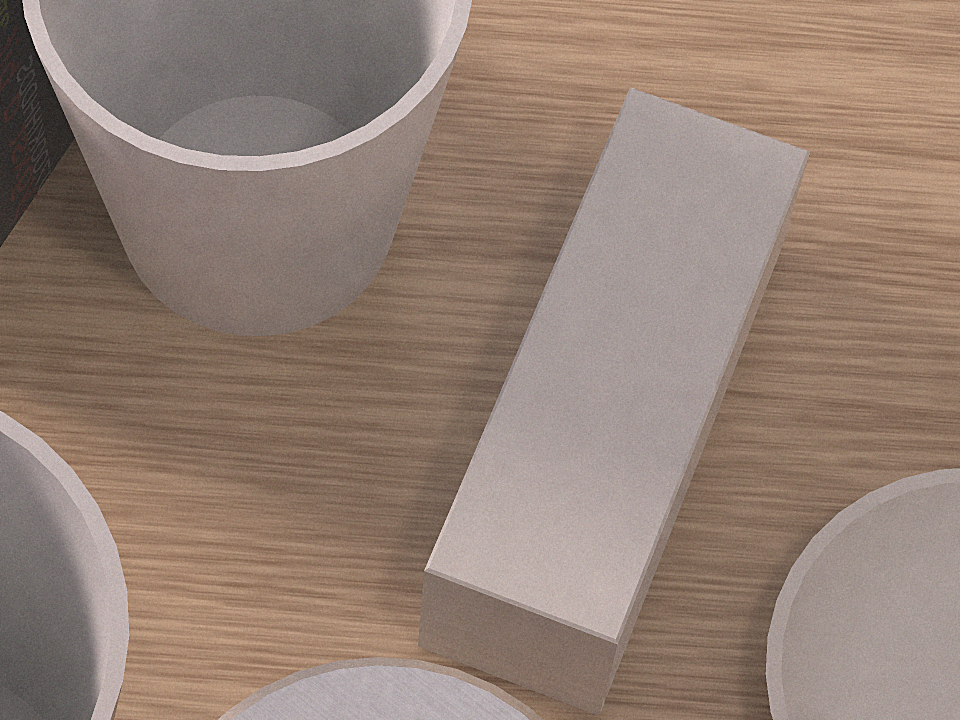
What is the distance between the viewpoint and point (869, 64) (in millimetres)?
670

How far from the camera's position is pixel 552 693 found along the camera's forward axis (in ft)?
1.975

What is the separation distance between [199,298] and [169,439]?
0.099 ft

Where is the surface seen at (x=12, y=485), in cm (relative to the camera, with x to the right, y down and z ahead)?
(-8.0, 2.2, 52.5)

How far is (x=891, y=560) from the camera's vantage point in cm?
61.0

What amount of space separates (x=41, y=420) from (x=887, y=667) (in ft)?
0.584

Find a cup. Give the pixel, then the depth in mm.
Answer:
(251, 100), 654 mm

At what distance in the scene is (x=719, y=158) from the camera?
0.609 m

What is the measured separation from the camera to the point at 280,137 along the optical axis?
65.1 centimetres

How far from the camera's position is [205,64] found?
64.2 centimetres

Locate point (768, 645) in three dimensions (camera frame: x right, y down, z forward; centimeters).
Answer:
(5.5, 5.5, 58.9)

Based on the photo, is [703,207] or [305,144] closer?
[703,207]

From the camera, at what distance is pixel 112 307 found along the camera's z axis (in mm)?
637

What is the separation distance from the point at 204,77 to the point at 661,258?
0.112 m

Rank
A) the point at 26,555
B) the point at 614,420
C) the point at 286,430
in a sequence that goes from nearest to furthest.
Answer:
the point at 26,555 < the point at 614,420 < the point at 286,430

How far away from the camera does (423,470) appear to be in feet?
2.049

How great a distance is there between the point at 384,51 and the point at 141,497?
4.05 inches

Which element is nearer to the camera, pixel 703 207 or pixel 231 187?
pixel 231 187
